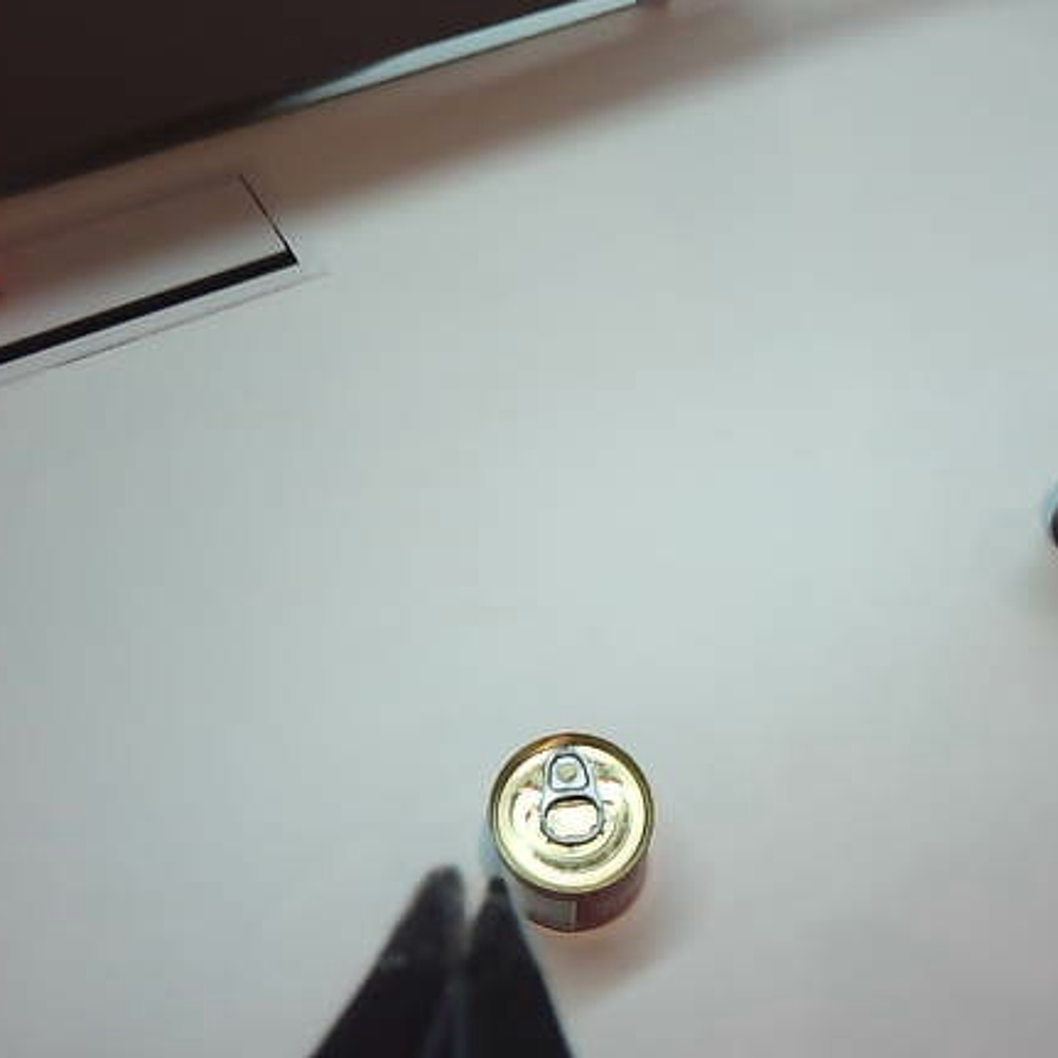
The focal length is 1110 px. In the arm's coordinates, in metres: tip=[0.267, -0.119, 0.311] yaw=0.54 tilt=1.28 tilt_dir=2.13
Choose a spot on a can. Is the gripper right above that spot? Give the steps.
Can: at (570, 811)
Where the gripper would land: below the picture
Gap right in the picture ≈ -0.008 m
Gap up in the picture ≈ 0.135 m
Picture right, in the arm's axes = (cos(yaw), sin(yaw)) = (cos(0.54), sin(0.54)) = (0.858, 0.514)
Picture up, in the arm's axes = (-sin(yaw), cos(yaw)) = (-0.514, 0.858)
Move = gap right * picture right + gap up * picture up = -0.008 * (0.858, 0.514) + 0.135 * (-0.514, 0.858) = (-0.076, 0.112) m
New position = tip + move = (0.267, -0.119) + (-0.076, 0.112) = (0.191, -0.007) m
Length of the move = sqrt((-0.076)^2 + 0.112^2) = 0.135 m
Lined up (within 0.02 m)? 0.135 >= 0.02, so no
